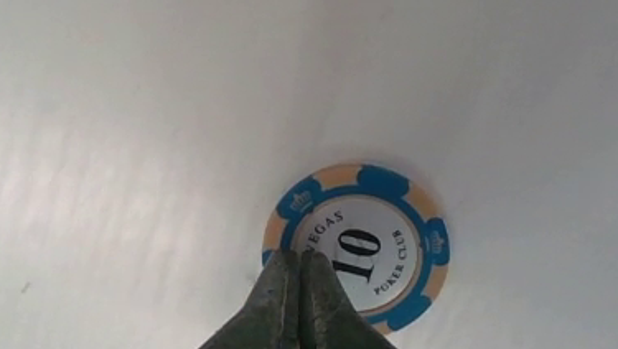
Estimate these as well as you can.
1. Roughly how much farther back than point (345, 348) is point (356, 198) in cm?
5.9 centimeters
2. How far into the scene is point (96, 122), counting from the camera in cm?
14.8 centimeters
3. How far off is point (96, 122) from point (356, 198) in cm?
5.7 centimeters
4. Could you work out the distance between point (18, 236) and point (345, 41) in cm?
8.3 centimeters
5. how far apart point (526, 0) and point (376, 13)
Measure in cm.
2.9 centimeters
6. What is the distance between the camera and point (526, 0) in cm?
13.8 centimeters
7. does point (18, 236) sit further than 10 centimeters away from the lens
yes
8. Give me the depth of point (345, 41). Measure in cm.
14.2 centimeters
